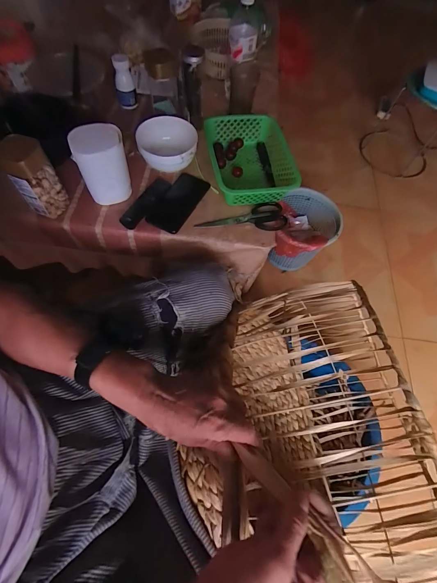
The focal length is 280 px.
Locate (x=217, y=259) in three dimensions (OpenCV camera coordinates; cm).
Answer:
(-0.1, -7.4, 65.3)

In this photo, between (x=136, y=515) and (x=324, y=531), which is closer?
(x=324, y=531)

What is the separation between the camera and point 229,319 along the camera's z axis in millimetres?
523

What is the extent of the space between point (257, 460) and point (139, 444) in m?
0.23

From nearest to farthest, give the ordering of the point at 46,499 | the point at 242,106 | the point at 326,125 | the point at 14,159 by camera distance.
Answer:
the point at 46,499
the point at 14,159
the point at 242,106
the point at 326,125

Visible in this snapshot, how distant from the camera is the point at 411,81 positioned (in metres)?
1.08

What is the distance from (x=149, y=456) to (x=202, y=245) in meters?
0.41

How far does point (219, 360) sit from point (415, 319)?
936 mm

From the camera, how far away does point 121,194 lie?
59.4cm

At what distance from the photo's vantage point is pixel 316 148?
138.0 centimetres

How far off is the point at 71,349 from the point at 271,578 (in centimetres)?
30.0

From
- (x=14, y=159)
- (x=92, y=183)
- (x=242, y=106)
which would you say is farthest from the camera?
(x=242, y=106)

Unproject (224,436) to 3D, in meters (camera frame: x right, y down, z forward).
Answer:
(0.007, 0.164, 0.321)

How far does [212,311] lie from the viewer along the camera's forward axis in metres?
0.49

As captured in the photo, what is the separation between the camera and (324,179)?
4.348ft

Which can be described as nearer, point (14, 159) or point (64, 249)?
point (14, 159)

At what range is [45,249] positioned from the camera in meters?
0.68

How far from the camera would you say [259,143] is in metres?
0.73

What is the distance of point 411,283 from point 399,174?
0.57 m

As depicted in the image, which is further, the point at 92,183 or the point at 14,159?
the point at 92,183

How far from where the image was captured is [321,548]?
26.4 centimetres

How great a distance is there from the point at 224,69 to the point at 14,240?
2.415ft

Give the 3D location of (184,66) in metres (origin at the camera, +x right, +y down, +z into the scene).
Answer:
(-0.076, -0.503, 0.633)
